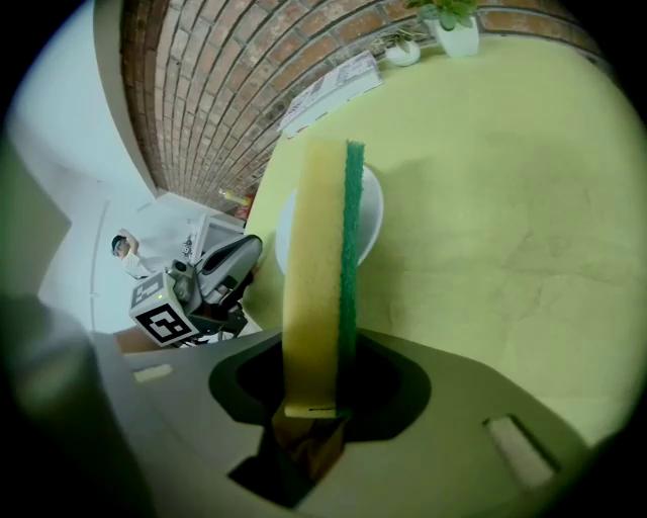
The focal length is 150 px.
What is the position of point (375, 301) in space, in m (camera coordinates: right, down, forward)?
(0.042, 0.039, 0.117)

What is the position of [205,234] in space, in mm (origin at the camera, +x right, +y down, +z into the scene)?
(-1188, -197, 1314)

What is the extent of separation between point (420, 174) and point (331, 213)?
0.346 ft

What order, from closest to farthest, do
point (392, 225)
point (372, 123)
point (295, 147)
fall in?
point (392, 225) < point (372, 123) < point (295, 147)

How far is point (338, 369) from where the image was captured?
0.207 feet

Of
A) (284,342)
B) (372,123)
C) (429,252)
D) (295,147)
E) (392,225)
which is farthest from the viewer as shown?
(295,147)

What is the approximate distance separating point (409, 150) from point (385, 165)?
0.03 metres

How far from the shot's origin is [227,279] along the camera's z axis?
175 millimetres

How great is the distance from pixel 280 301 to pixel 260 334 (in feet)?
0.41

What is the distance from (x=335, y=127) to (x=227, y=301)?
326 mm

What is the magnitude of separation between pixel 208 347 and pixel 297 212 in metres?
0.08

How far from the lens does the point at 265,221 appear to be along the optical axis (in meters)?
0.28

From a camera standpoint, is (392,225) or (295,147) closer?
(392,225)

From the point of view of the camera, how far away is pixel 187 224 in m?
1.71

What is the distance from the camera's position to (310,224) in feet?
0.24

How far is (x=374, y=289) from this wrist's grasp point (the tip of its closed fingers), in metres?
0.06

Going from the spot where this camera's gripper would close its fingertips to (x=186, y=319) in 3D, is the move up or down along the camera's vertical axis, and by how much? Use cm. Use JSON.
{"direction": "down", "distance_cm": 2.3}

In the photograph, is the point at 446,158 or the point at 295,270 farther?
the point at 446,158

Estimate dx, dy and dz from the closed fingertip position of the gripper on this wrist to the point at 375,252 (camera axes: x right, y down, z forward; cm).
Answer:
(5.2, -5.4, 2.1)

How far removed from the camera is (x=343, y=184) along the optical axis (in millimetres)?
75

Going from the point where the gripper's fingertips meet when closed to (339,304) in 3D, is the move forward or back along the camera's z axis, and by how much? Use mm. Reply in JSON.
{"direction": "back", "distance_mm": 39}

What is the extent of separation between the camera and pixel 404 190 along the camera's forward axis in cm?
12.1

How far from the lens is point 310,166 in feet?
0.26

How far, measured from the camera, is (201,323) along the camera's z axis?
0.488 ft

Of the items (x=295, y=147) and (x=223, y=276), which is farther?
(x=295, y=147)

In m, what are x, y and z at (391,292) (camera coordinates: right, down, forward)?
(0.053, 0.030, 0.111)

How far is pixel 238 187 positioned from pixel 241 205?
0.16 metres
